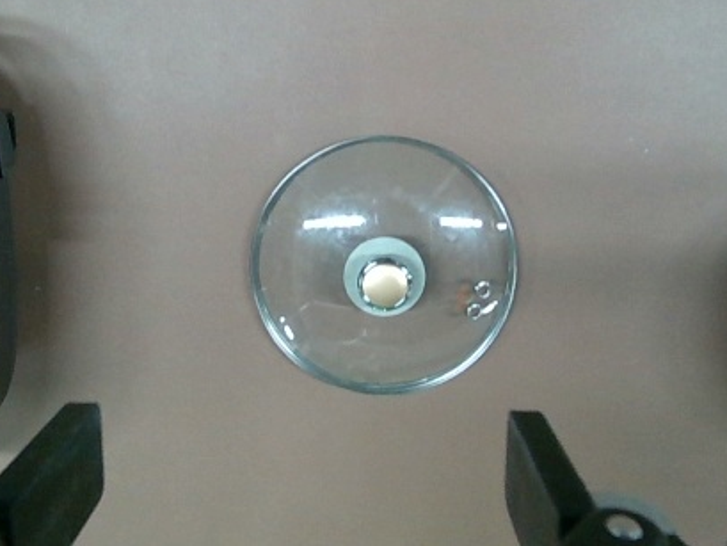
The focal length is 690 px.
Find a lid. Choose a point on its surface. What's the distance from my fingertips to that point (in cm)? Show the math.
Where the fingertips would meet: pixel (305, 447), depth ≈ 16.4 cm
Lid: pixel (383, 267), depth ≈ 57.6 cm
Ahead = object depth - fingertip depth = 57.6 - 16.4 = 41.2 cm
Right of the fingertips ≈ 3.9 cm
Down from the fingertips ≈ 0.5 cm
Straight-line distance = √(ahead² + right² + down²) = √(41.2² + 3.9² + 0.5²) = 41.4 cm
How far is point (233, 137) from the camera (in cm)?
62.2
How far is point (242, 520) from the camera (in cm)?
66.4
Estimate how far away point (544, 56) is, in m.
0.602
